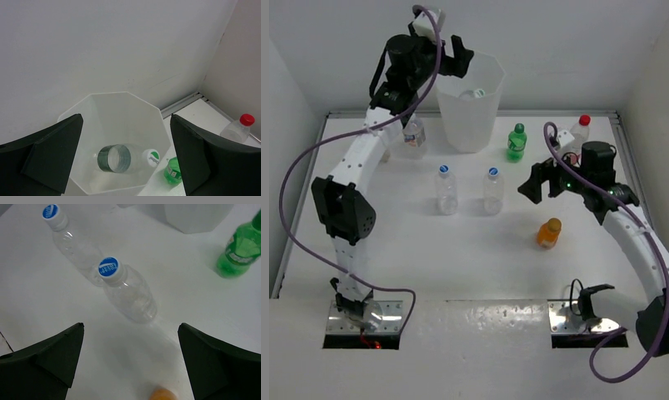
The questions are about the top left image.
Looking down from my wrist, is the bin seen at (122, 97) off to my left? Yes.
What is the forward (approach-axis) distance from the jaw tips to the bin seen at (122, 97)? 6.5 in in the pointing direction.
